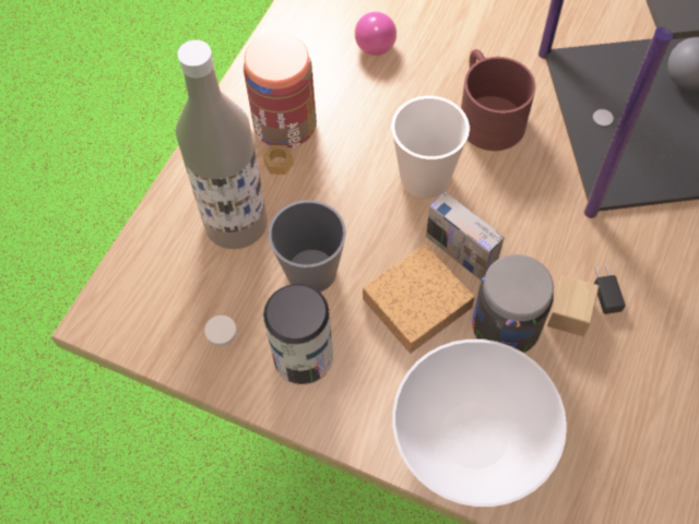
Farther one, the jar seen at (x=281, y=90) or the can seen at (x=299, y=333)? jar
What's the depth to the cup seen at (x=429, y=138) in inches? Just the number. 44.2
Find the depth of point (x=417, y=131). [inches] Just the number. 43.8
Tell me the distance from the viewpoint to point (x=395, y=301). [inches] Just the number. 40.5
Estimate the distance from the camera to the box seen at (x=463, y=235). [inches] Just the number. 40.4
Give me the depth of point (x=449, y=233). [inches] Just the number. 41.2
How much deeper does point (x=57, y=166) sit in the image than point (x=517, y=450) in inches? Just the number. 37.3
